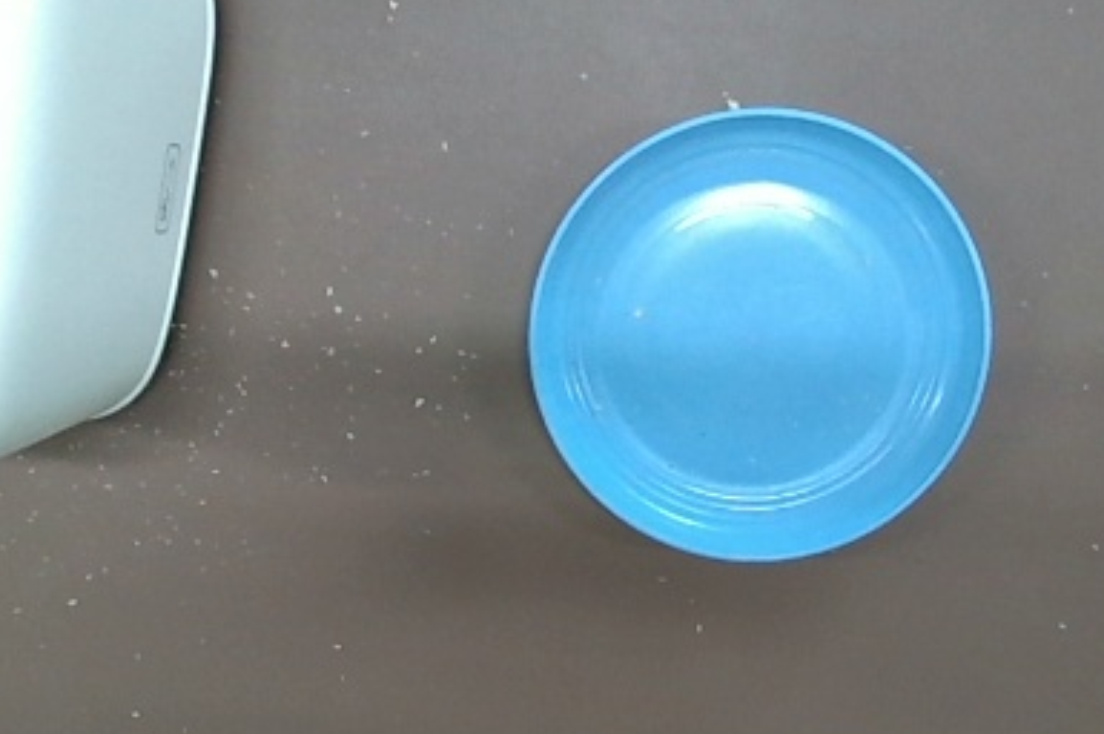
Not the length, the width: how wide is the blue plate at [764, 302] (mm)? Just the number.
198
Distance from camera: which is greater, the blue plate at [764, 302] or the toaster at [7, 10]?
blue plate
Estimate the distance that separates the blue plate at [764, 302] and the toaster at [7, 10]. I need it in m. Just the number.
0.316
